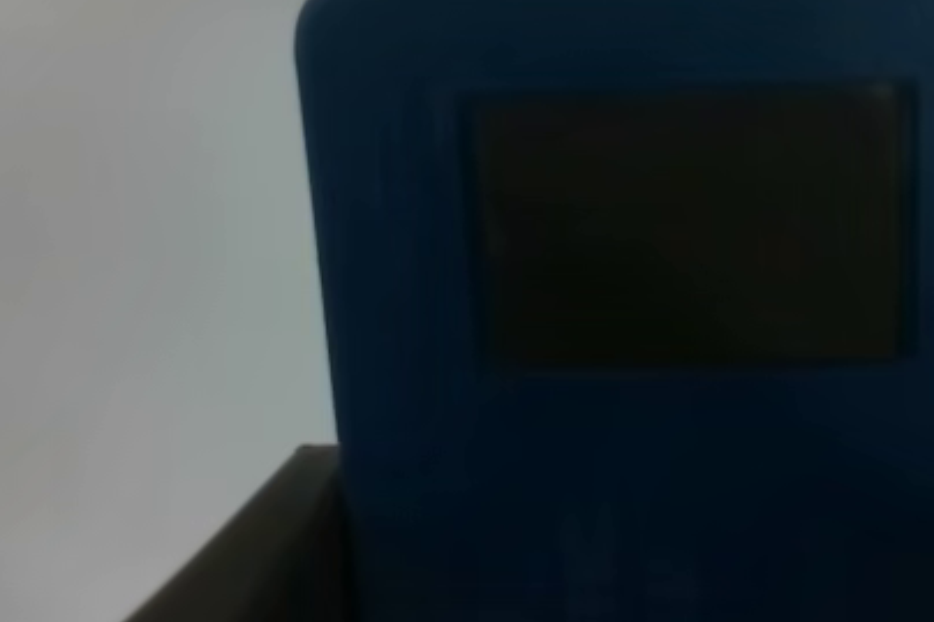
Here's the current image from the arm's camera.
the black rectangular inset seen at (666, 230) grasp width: 1.9 cm
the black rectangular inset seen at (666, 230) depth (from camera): 9.6 cm
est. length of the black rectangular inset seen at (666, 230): 2.9 cm
